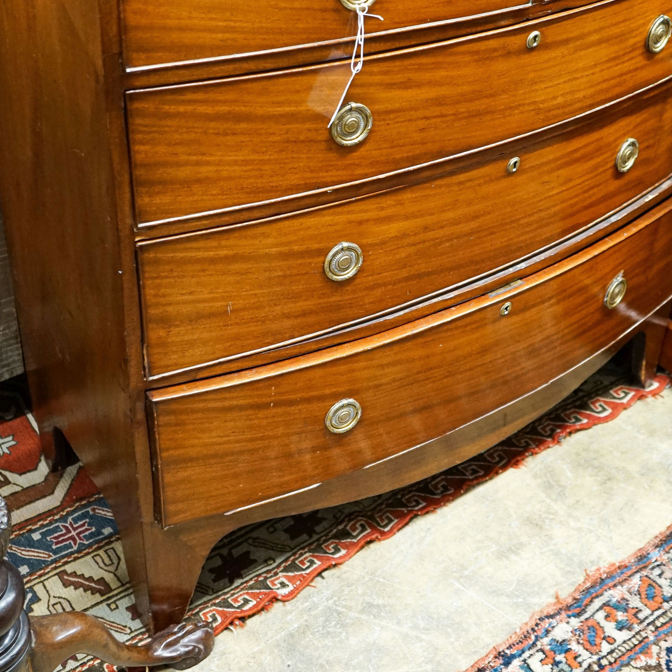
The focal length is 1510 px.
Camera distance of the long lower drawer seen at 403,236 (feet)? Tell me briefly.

Roughly 7.0 ft.

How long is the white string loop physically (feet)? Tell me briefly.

I'd put the white string loop at 0.5 ft.

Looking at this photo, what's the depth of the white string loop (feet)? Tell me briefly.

6.3 ft from the camera.

